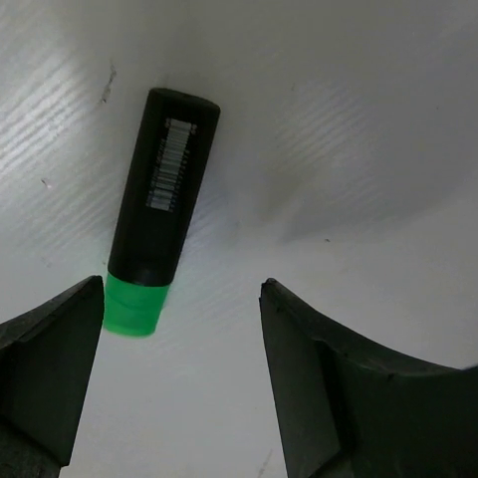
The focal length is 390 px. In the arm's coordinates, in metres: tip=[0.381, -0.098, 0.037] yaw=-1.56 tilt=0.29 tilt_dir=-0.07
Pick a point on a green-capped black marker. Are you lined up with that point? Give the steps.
Green-capped black marker: at (158, 203)
Where the gripper would land: (181, 268)
Error right in the image ≈ -0.007 m
Error up in the image ≈ 0.032 m
Image right, in the arm's axes = (cos(yaw), sin(yaw)) = (cos(-1.56), sin(-1.56)) = (0.011, -1.000)
Image up, in the arm's axes = (-sin(yaw), cos(yaw)) = (1.000, 0.011)
Move = error right × image right + error up × image up = -0.007 × (0.011, -1.000) + 0.032 × (1.000, 0.011) = (0.032, 0.007) m
New position = tip + move = (0.381, -0.098) + (0.032, 0.007) = (0.413, -0.091) m
Distance to move = √(0.032² + 0.007²) = 0.033 m
Lined up (within 0.02 m)? 0.033 ≥ 0.02, so no
